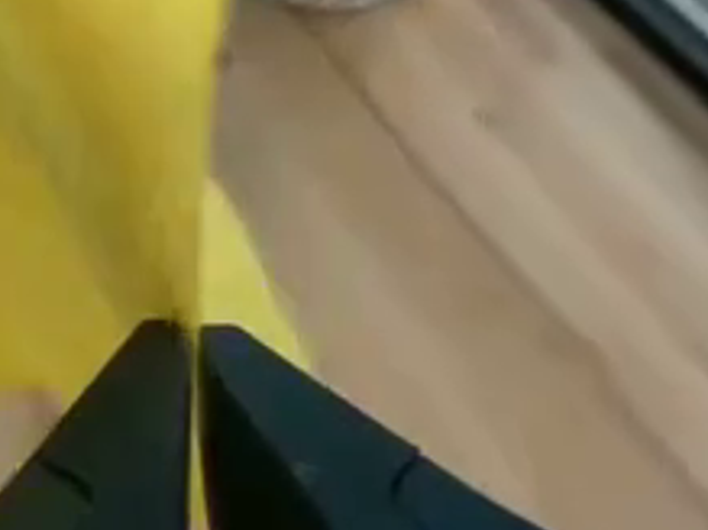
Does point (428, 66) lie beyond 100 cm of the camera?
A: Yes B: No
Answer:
B
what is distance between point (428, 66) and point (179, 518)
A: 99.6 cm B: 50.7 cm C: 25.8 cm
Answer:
B
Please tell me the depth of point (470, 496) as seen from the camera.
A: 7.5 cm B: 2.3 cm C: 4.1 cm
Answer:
A
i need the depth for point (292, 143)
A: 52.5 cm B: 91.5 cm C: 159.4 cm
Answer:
A
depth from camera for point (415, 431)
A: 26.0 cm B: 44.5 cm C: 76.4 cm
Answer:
B
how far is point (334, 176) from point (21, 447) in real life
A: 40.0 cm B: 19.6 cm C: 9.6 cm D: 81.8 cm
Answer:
B
